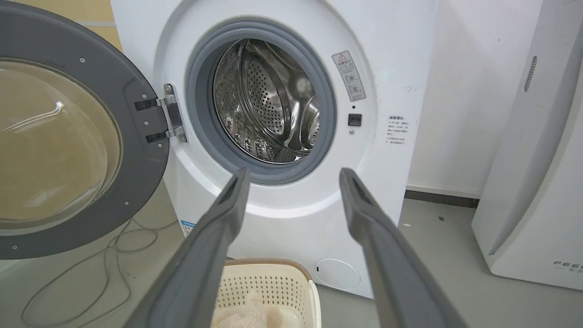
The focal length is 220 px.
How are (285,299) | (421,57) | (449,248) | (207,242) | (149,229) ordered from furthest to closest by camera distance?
(149,229)
(449,248)
(285,299)
(421,57)
(207,242)

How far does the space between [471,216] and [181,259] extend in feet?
3.471

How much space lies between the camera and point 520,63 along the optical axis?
634 mm

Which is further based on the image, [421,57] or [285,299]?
[285,299]

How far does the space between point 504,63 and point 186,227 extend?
1.091m

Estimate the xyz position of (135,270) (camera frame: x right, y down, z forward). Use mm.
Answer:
(-498, 355, 704)

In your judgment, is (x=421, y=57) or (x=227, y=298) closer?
(x=421, y=57)

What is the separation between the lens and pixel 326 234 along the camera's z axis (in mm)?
506

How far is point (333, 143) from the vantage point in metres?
0.427

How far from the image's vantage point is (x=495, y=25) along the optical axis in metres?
0.623

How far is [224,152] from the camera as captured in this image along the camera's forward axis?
0.553 metres

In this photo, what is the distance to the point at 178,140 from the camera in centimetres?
55.6

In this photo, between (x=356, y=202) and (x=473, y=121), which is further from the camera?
(x=473, y=121)

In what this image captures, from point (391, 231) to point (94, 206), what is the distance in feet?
1.969

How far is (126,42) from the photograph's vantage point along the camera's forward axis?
46.8 centimetres

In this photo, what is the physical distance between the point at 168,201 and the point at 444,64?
122.1 centimetres

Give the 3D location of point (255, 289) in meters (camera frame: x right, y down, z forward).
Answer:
(-0.087, 0.323, 0.556)

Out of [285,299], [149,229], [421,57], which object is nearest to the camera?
[421,57]

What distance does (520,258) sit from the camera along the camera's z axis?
0.545 meters

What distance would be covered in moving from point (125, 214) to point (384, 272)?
2.013ft

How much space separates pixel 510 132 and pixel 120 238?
1.313 m

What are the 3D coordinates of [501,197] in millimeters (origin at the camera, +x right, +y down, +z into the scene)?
(570, 101, 587)

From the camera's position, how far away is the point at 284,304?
0.555 meters
